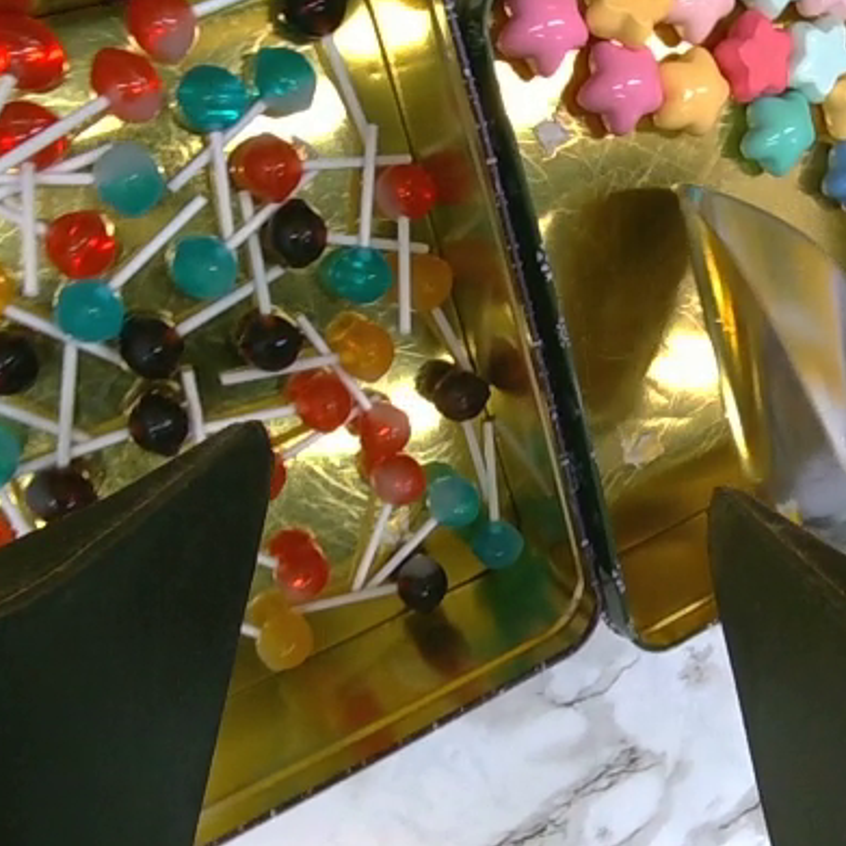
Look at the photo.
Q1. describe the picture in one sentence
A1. Two dark gripper fingers are over shiny gold trays on a white marble-look surface, one tray holding small lollipop-shaped pieces in red, teal, orange and dark colours, and the other holding pastel star-shaped pieces.

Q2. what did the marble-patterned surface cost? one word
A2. Unknown

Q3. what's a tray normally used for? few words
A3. Holding or carrying small items

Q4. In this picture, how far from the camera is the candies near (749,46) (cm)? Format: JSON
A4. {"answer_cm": 23}

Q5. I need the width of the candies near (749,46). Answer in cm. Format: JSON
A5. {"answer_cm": 2}

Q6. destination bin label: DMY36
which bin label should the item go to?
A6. It should go to the bin labelled DMY36.

